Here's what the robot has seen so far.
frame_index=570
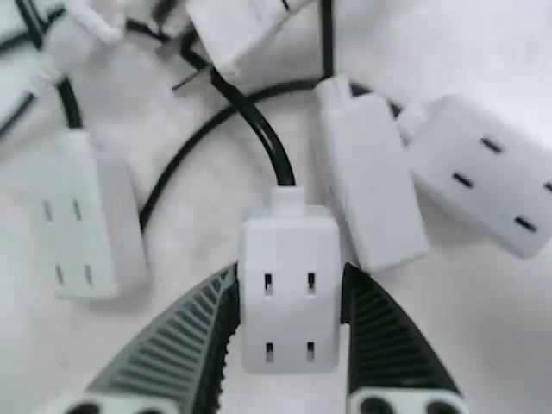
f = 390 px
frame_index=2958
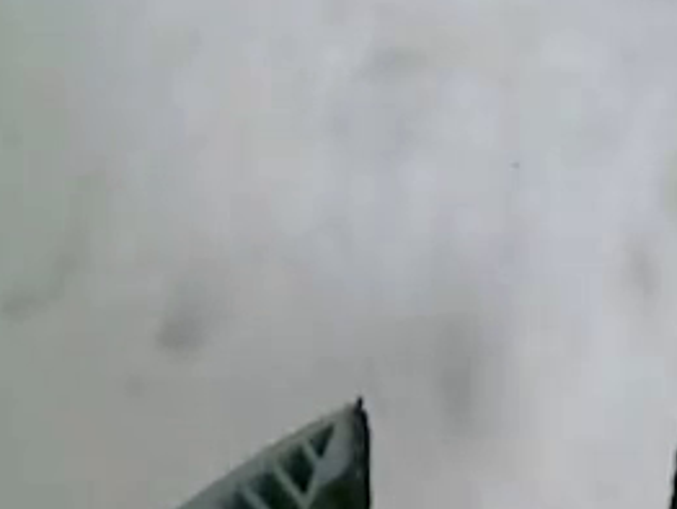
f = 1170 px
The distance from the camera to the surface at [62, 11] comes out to 7 inches.
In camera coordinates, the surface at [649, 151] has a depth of 6 inches.
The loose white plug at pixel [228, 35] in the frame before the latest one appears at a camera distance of 4 inches.
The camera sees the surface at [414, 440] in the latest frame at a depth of 6 inches.
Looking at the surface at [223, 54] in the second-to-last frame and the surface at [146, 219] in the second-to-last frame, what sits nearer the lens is the surface at [223, 54] in the second-to-last frame.
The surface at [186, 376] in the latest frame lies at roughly 6 inches from the camera.
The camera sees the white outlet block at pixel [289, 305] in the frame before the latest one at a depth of 4 inches.
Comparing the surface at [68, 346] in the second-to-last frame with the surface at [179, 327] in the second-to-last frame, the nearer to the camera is the surface at [179, 327] in the second-to-last frame.
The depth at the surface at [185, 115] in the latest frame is 6 inches.
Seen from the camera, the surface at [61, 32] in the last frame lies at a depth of 7 inches.
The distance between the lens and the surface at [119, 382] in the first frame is 3 inches.
